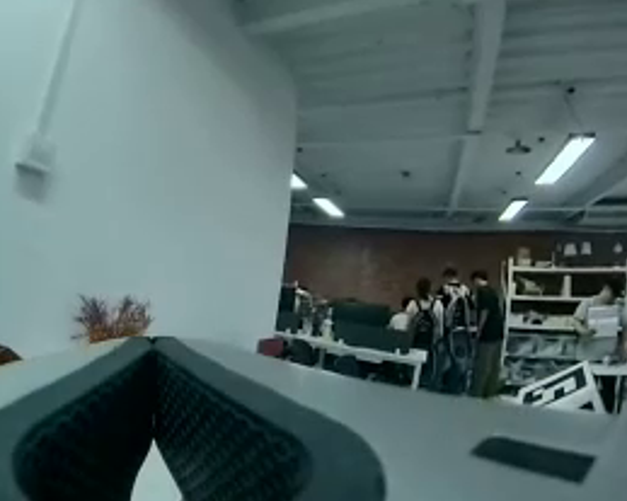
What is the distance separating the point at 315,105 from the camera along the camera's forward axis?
125.98 inches

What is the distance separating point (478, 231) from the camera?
5.786 meters

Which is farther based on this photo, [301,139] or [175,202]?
[301,139]

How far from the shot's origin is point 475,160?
171.80 inches

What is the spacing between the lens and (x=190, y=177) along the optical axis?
143.9cm

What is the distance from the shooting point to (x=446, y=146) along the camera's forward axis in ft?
12.976

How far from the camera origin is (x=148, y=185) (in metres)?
1.193

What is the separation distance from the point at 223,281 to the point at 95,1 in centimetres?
140.7

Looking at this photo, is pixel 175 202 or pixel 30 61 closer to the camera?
pixel 30 61

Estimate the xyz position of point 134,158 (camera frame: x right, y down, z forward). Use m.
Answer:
(-0.586, -0.301, 1.097)

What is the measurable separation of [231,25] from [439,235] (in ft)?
15.727

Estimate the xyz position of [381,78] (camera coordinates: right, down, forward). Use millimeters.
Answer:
(581, -1250, 2723)

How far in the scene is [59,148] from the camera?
31.13 inches

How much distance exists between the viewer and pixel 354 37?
2.211 meters

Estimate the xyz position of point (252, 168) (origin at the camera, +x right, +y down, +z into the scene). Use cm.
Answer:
(-32.5, -46.1, 204.9)

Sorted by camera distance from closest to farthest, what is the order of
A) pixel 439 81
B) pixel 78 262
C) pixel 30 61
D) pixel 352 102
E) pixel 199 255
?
1. pixel 30 61
2. pixel 78 262
3. pixel 199 255
4. pixel 439 81
5. pixel 352 102

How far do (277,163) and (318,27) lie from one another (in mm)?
911

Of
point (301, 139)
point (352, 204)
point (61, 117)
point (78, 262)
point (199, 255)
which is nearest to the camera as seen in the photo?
point (61, 117)

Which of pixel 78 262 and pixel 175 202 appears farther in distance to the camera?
pixel 175 202

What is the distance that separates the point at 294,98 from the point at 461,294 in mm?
4027

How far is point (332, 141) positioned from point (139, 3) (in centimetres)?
303.8

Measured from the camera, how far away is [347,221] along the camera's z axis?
19.219 feet

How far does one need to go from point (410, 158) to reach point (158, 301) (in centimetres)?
374.9
